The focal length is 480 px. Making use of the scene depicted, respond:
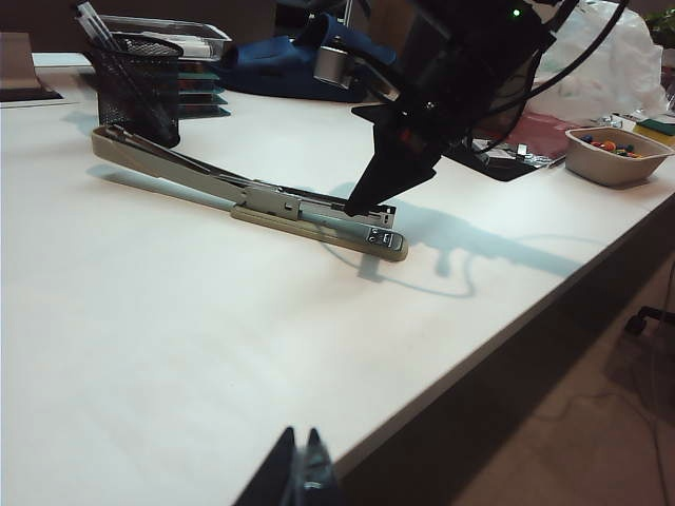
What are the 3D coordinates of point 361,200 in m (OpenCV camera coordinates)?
(0.012, -0.044, 0.389)

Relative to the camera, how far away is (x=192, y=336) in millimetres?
297

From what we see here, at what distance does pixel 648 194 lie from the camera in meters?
0.692

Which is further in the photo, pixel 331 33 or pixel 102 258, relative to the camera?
pixel 331 33

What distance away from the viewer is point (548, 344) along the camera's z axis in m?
1.520

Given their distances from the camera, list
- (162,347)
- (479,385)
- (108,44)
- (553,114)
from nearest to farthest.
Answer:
(162,347) → (108,44) → (553,114) → (479,385)

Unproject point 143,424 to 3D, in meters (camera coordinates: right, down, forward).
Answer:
(-0.102, 0.085, 0.241)

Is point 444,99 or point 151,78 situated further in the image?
point 151,78

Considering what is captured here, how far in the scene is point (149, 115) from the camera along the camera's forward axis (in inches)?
19.70

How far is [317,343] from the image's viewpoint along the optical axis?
0.313 m

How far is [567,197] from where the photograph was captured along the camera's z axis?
621 mm

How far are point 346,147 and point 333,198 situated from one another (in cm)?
22.3

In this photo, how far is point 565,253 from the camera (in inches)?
19.24

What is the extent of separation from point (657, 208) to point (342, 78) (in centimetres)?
53.1

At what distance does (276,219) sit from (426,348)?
0.580ft

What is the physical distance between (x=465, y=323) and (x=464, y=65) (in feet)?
0.618

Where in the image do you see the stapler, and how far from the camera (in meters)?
(264, 200), 0.419 meters

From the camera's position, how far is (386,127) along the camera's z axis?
355 millimetres
